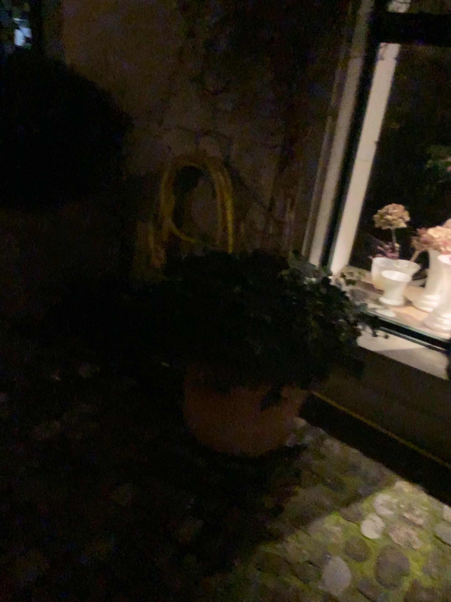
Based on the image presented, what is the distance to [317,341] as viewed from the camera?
154 centimetres

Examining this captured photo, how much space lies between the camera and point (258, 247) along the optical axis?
6.97 ft

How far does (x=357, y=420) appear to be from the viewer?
6.79ft

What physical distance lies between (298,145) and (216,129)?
1.13 ft

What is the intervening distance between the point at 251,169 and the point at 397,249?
2.98ft

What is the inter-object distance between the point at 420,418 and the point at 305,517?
650 mm

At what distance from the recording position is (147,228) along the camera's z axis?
8.20 ft

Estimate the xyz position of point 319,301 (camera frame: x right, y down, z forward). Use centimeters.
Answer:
(33, 2, 172)

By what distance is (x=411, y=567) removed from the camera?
4.93ft

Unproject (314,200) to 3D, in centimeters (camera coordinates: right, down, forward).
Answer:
(36, -38, 199)

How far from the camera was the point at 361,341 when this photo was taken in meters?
2.00

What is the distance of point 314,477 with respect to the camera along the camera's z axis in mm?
1761

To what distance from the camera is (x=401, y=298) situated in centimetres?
241

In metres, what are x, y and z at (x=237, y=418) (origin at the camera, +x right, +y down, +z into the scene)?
(0.04, 0.42, 1.68)

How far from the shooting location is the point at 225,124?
2.00m

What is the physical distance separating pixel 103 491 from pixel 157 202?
4.47ft

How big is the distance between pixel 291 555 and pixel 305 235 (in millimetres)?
1195

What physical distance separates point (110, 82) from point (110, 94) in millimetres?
75
